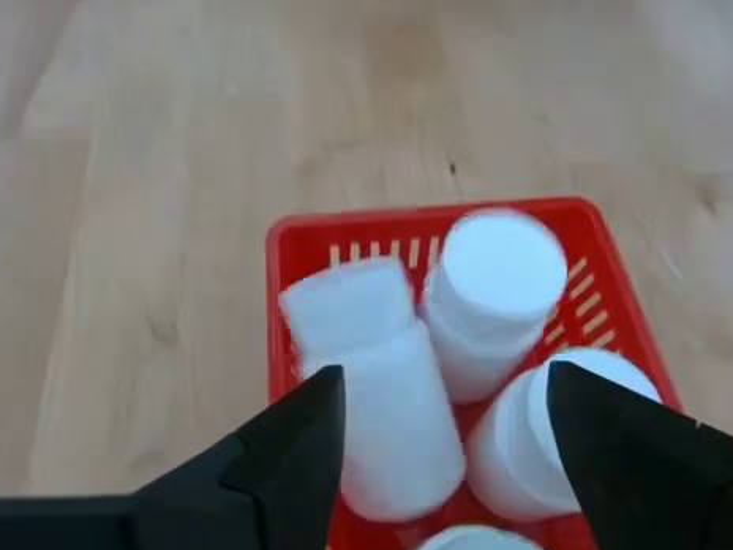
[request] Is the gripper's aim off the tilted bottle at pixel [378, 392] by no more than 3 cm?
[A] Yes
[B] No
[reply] [A]
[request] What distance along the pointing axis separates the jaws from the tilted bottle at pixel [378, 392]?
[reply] 1.3 cm
